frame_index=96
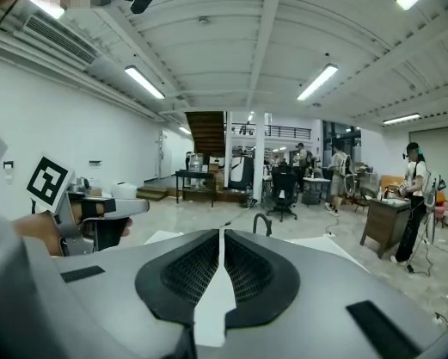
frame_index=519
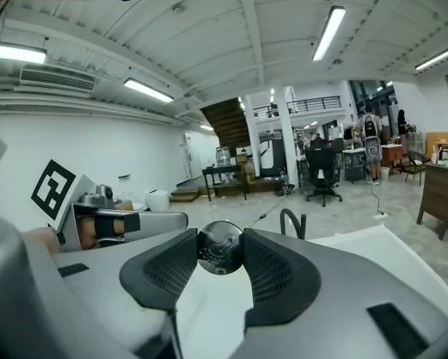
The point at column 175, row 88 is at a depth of 2.19 m.
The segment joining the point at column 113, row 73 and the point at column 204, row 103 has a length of 2.25 m.
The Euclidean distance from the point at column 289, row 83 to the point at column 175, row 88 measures 2.72 m.
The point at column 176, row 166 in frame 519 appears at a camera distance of 4.31 m.
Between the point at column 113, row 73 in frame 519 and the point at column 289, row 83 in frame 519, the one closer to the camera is the point at column 113, row 73 in frame 519.
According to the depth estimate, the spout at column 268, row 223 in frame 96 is 0.77 m from the camera.
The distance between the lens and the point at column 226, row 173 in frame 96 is 3.80 m.
